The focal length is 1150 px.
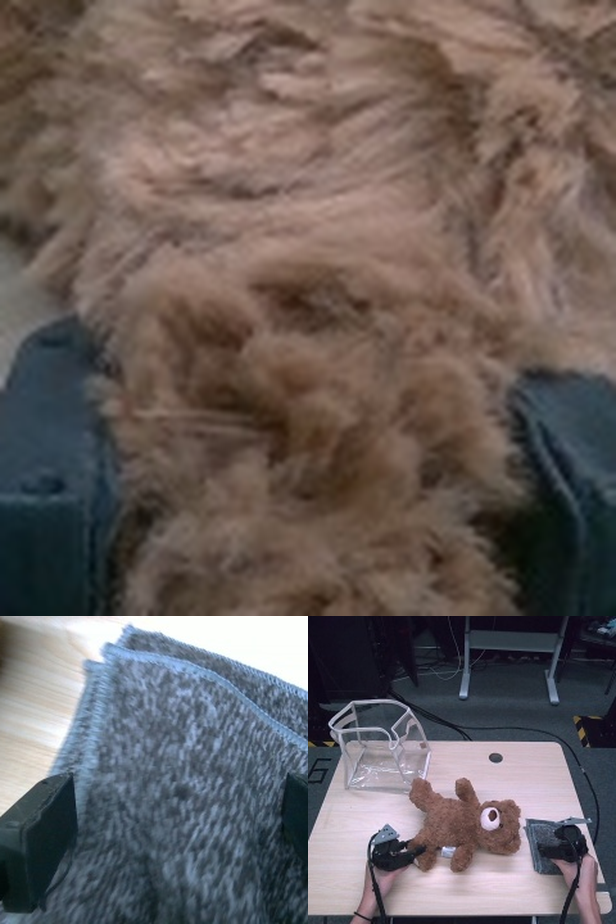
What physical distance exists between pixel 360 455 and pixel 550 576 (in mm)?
15

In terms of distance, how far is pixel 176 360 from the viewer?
0.082 metres

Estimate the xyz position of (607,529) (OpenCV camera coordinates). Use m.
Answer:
(0.019, 0.014, 0.076)

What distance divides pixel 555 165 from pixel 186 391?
3.4cm

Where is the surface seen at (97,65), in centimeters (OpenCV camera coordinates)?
(-1.8, -2.1, 9.8)

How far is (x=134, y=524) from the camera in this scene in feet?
0.258

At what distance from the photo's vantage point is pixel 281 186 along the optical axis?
0.088m

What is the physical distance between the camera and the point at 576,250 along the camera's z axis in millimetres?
93

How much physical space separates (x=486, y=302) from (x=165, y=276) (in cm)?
2.4

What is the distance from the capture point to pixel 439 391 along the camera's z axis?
8.3cm

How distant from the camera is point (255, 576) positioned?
7.7cm

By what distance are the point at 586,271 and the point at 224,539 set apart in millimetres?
38

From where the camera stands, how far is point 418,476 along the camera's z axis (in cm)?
8.1

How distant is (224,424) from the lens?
0.266 ft

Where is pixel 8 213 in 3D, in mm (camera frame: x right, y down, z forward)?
(-38, -12, 142)

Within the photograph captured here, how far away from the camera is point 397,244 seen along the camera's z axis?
86mm

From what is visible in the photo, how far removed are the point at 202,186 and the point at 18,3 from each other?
51 mm
